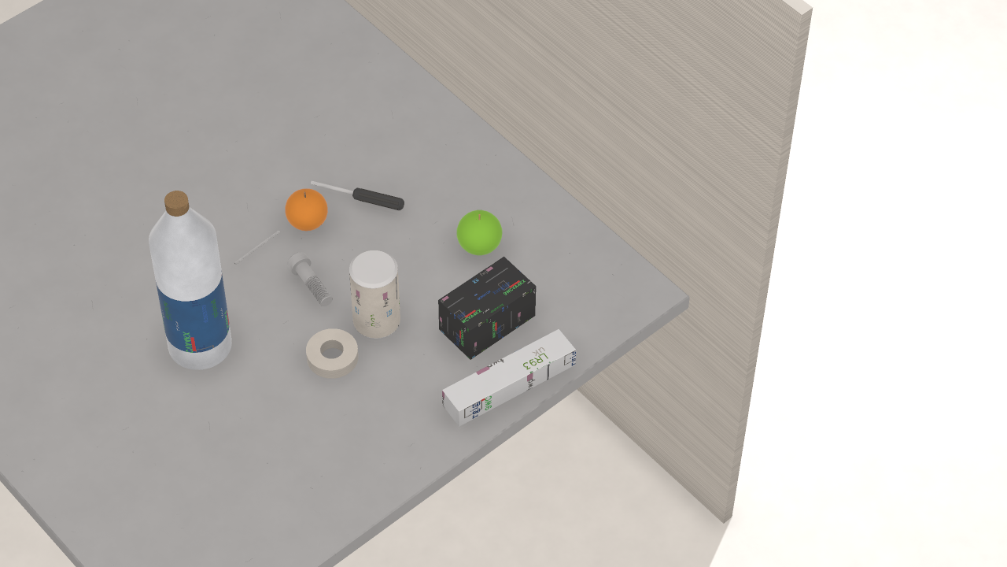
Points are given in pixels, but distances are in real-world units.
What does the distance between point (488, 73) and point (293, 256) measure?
0.587 m

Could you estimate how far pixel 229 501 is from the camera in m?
3.022

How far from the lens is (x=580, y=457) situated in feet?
12.978

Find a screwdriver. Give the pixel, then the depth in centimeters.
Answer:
[369,196], 332.1 centimeters

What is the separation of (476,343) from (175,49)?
743mm

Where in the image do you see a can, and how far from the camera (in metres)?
(374, 294), 3.102 metres

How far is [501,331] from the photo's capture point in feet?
10.409

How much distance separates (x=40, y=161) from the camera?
3.382 meters

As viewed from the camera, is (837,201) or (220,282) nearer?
(220,282)

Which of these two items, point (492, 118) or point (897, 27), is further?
point (897, 27)

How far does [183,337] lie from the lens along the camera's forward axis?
3.095 metres

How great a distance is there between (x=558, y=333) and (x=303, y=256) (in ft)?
1.257

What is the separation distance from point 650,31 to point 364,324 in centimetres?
57.2

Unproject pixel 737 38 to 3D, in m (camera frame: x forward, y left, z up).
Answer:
(3.059, -0.311, 0.325)

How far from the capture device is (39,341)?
10.434 ft

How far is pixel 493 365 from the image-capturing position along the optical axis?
3114 mm

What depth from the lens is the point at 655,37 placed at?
10.550 ft

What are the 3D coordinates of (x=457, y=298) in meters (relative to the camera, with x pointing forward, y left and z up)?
(3.143, 0.063, -0.021)

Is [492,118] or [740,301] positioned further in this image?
[492,118]
